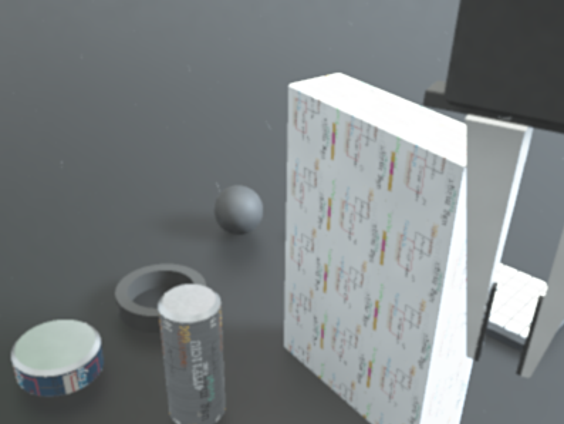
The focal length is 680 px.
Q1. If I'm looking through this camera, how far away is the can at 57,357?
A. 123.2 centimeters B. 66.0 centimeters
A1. B.

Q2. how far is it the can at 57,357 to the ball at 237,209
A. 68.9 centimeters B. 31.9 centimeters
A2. B.

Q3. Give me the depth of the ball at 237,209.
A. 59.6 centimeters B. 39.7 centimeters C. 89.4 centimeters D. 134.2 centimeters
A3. C.

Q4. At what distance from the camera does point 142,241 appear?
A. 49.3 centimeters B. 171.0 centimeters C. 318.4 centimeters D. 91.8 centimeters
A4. D.

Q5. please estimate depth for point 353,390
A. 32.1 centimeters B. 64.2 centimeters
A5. B.

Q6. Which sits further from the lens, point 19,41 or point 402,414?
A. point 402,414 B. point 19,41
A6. B.

